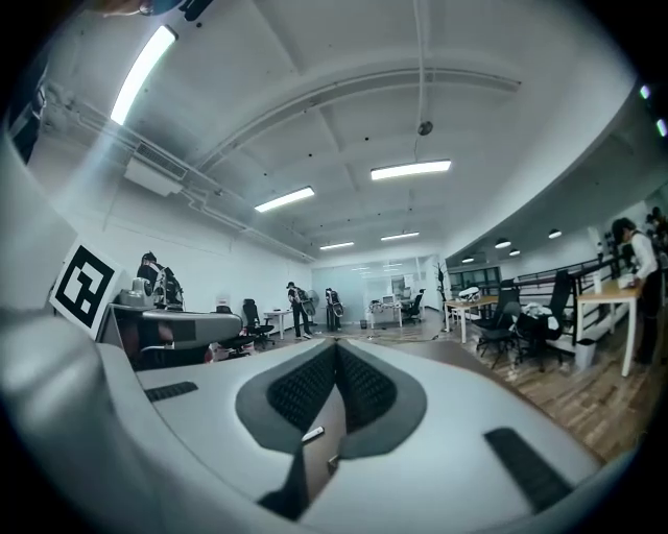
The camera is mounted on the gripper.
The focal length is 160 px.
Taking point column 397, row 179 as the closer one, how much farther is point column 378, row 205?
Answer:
Around 1.02 meters, I think.
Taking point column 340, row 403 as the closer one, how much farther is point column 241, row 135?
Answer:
Around 1.15 meters, I think.
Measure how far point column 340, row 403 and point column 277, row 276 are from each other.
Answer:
Around 4.42 meters.
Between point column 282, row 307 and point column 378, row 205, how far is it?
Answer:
Best guess: 4.03 meters.
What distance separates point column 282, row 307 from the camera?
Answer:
It's about 4.49 meters away.
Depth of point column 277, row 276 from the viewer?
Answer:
Looks like 4.50 meters.
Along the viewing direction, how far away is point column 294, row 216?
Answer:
4.33 meters, roughly.
